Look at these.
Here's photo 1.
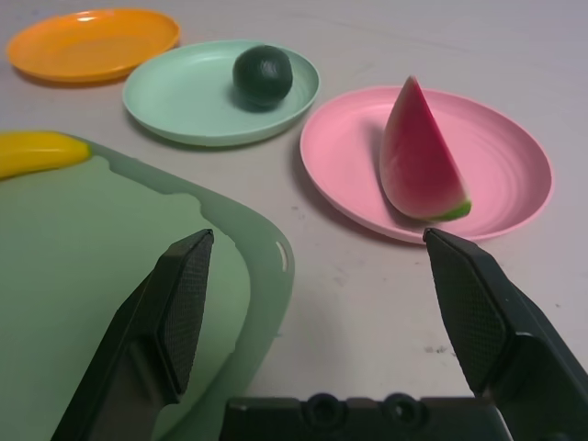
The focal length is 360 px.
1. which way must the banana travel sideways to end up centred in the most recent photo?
right
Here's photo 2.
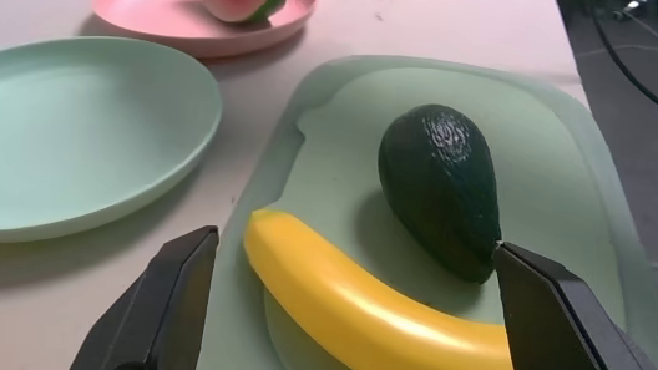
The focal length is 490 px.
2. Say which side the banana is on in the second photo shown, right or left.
right
